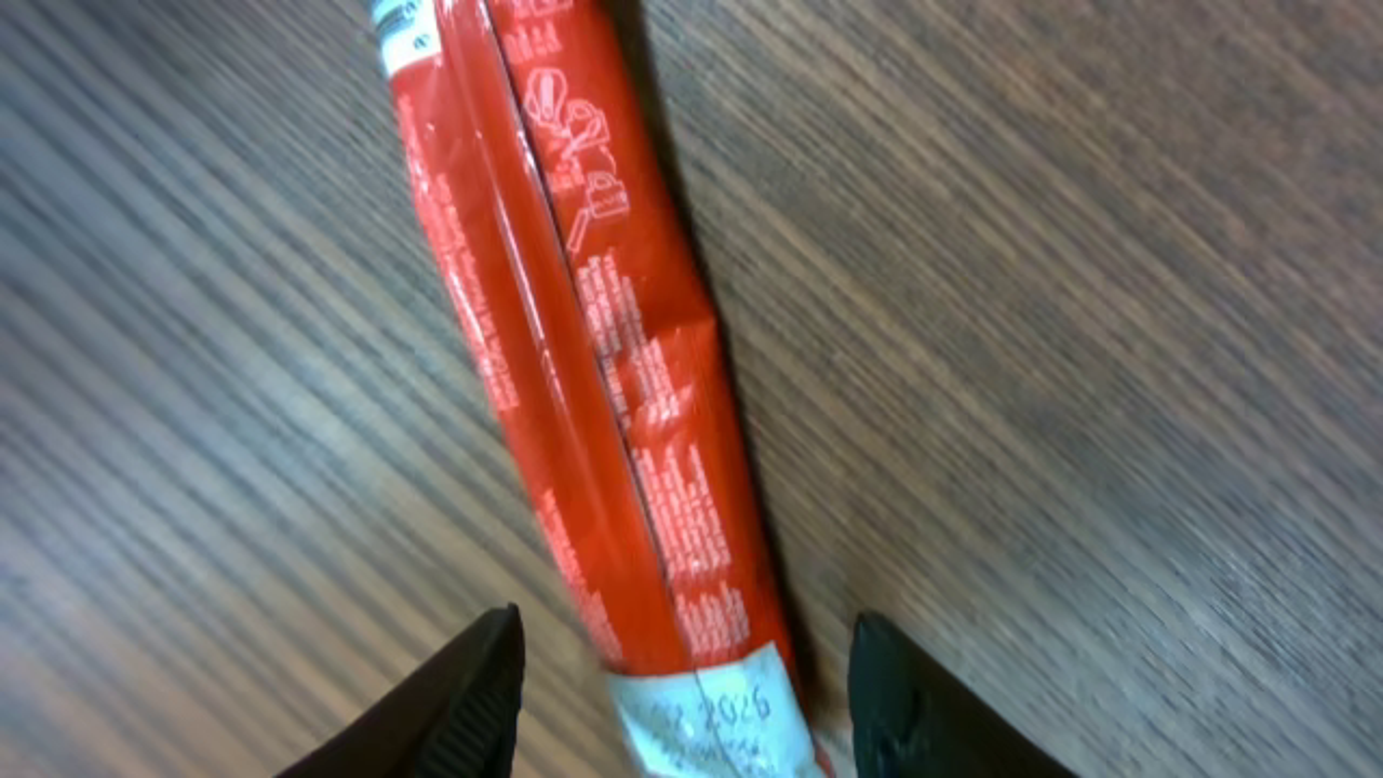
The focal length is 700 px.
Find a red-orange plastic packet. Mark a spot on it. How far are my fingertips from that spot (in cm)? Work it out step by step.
Where the fingertips would meet: pixel (682, 645), depth ≈ 9.5 cm
Red-orange plastic packet: pixel (541, 195), depth ≈ 8.6 cm
Ahead = object depth − fingertip depth = 8.6 − 9.5 = -0.9 cm
Right of the fingertips ≈ -1.7 cm
Down from the fingertips ≈ -5.8 cm
Total distance = √(ahead² + right² + down²) = √((-0.9)² + (-1.7)² + (-5.8)²) = 6.1 cm
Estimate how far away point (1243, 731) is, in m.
0.090
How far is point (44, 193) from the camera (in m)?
0.117
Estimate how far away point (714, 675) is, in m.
0.094
